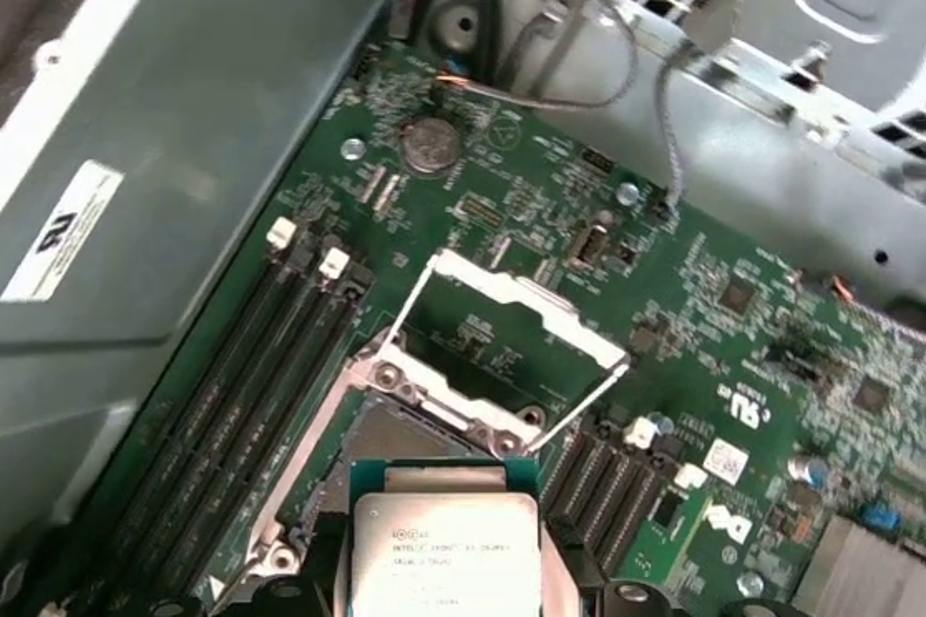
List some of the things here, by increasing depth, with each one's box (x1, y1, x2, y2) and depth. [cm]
- black RAM slot: [576, 453, 637, 557], 22.2 cm
- metal CPU socket bracket: [352, 249, 631, 456], 22.2 cm
- black RAM slot: [596, 466, 664, 576], 22.2 cm
- black RAM slot: [543, 433, 592, 514], 22.3 cm
- black RAM slot: [556, 438, 616, 522], 22.3 cm
- black RAM slot: [158, 297, 357, 594], 22.6 cm
- black RAM slot: [128, 279, 327, 581], 22.7 cm

